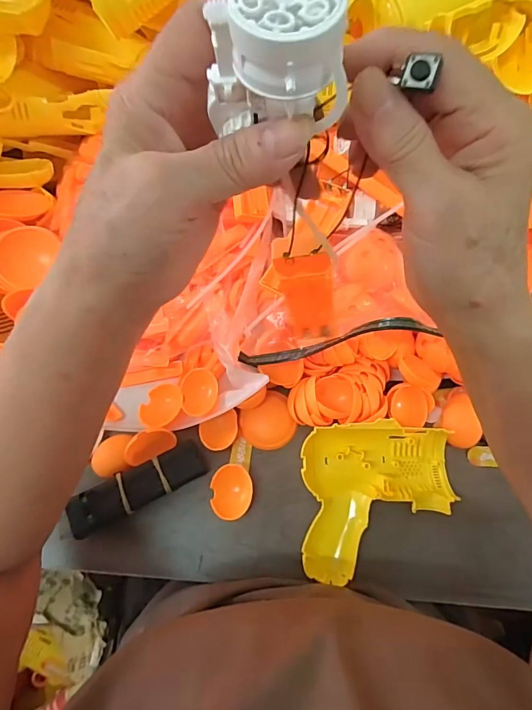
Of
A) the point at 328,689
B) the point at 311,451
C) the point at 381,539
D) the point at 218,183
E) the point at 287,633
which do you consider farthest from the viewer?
the point at 311,451

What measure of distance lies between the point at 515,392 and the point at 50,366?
20.9cm

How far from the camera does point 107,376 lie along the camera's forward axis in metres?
0.204

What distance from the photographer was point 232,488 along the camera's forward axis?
0.361m

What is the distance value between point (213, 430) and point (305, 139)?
11.14 inches

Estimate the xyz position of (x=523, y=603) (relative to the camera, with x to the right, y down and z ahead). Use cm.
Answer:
(21.4, 20.5, 34.5)

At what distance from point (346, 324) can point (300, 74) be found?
8.93 inches

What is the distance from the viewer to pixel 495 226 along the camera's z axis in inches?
5.71

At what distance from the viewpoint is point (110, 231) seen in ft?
0.479

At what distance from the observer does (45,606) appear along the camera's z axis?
46.5 centimetres

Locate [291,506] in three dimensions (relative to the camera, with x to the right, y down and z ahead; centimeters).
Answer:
(2.3, 12.9, 36.5)

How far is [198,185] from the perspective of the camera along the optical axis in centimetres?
14.2

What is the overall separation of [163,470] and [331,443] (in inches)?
5.81

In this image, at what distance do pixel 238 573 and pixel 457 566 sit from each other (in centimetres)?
18.3

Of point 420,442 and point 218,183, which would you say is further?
point 420,442

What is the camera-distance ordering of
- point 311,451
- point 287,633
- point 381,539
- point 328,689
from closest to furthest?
1. point 328,689
2. point 287,633
3. point 381,539
4. point 311,451

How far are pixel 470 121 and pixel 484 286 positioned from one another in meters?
0.060

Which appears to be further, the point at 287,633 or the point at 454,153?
the point at 287,633

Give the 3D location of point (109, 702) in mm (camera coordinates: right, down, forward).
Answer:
(-72, 161, 206)

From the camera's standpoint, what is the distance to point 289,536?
35.8 centimetres

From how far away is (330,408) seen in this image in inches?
14.85

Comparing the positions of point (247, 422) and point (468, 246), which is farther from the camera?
point (247, 422)

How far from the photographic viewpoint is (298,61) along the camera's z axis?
0.385 ft
